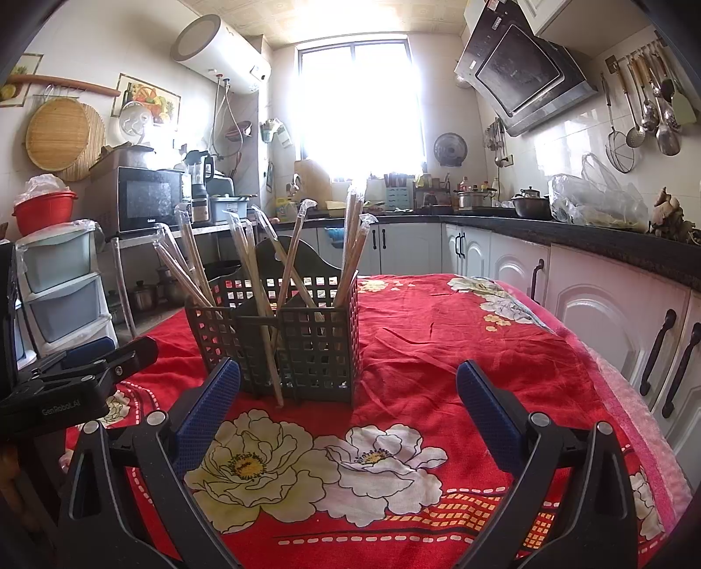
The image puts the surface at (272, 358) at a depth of 9.9in.
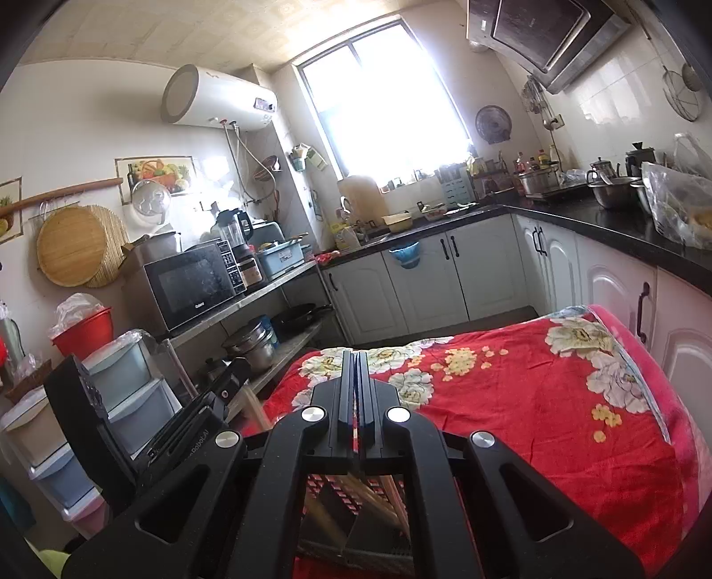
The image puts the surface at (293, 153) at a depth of 77.4in.
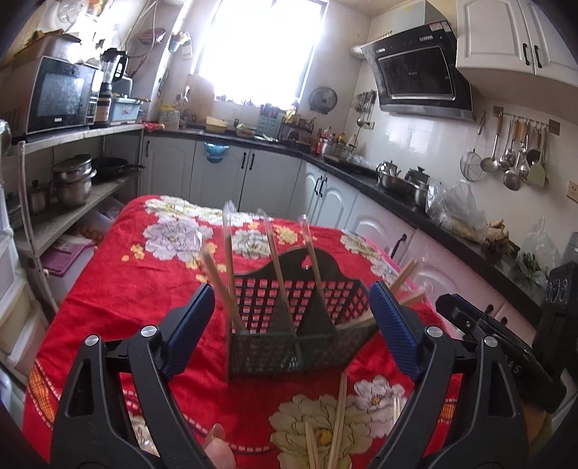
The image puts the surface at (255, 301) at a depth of 10.2in.
